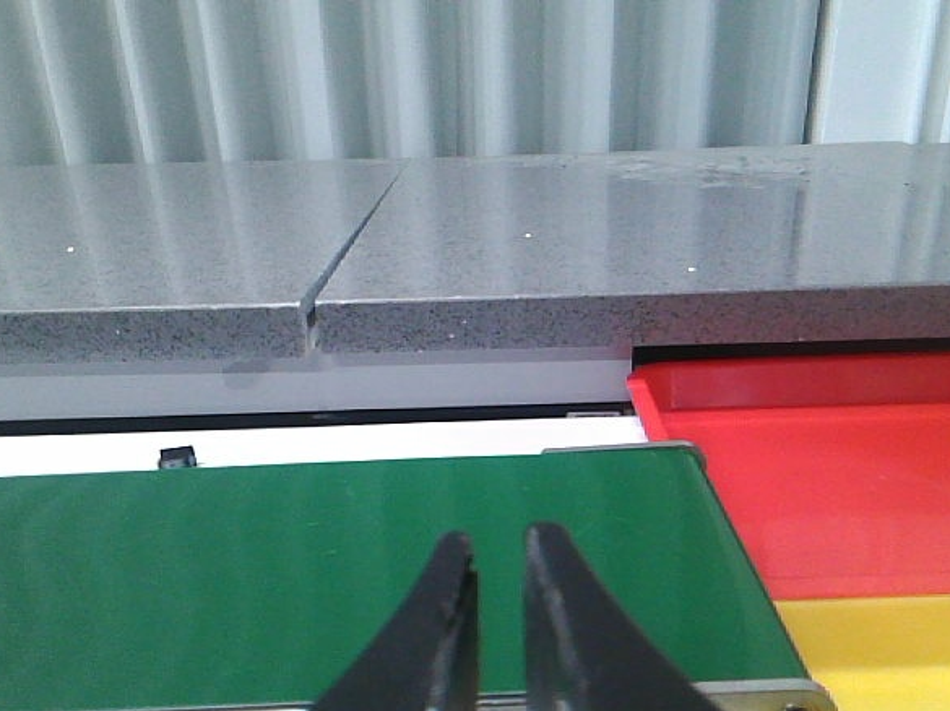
The distance between the lens and the yellow tray at (919,672) is 332 millimeters.
For the TCP to aim directly at the yellow tray at (919,672), the required in-plane correction is 173 millimeters to the right and 162 millimeters down.
To center on the red tray at (866,471), the arm must translate right.
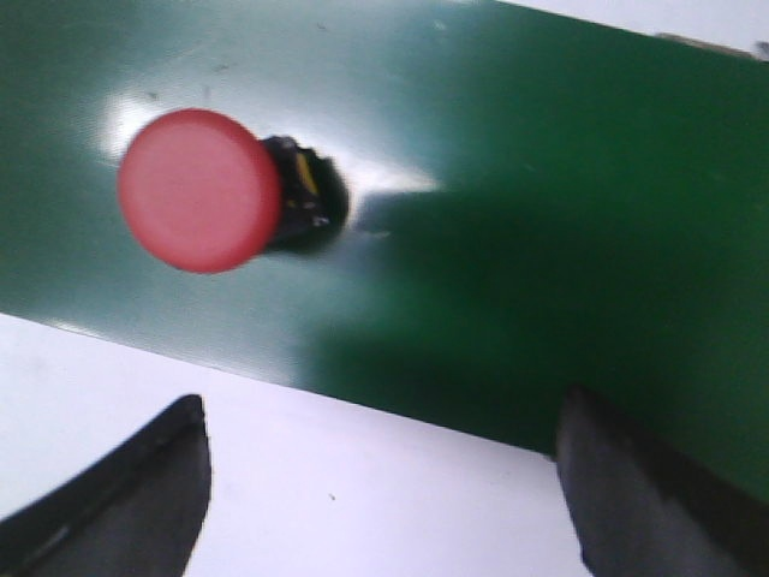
The distance between the lens and the red button at (198,183) is 128 millimeters.
For the TCP to aim directly at the red button at (198,183), the required in-plane correction is 42 millimeters to the left and 45 millimeters up.
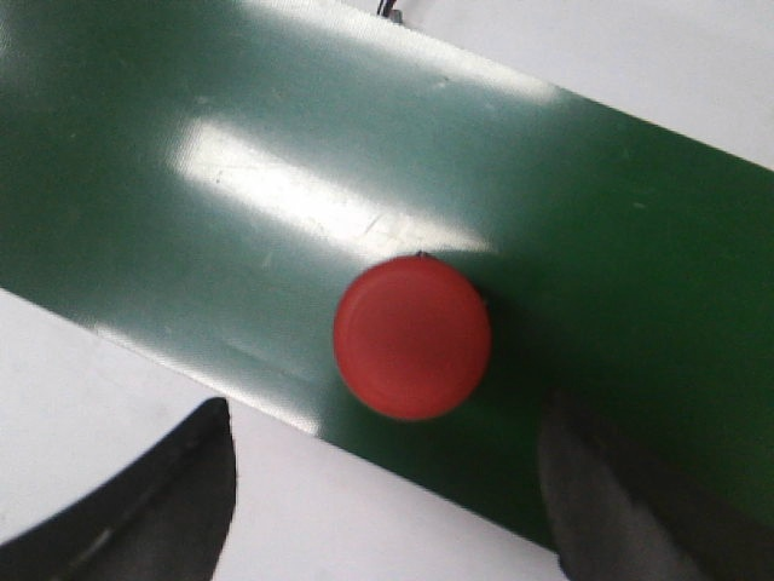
The distance between the lens and the red button at (413,333) is 136 millimeters.
For the TCP to aim directly at the red button at (413,333), the required in-plane correction is 5 millimeters to the right and 11 millimeters up.
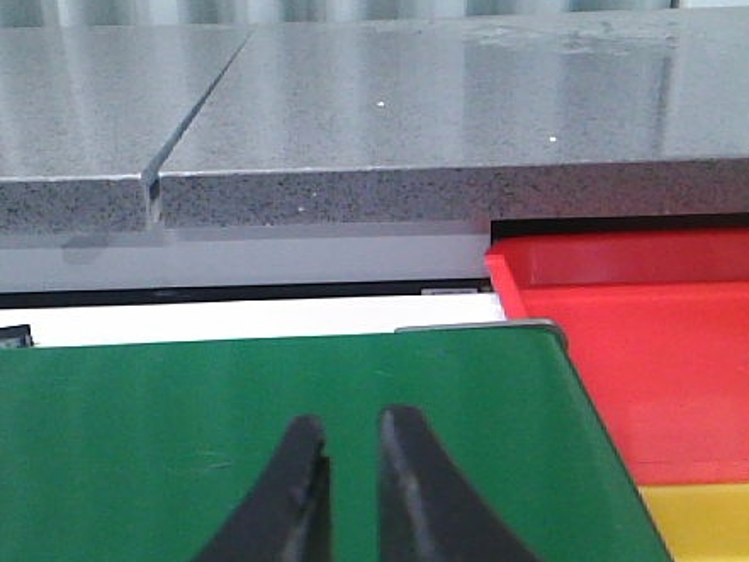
The distance between the lens and the red tray at (732,350) is 477 millimeters.
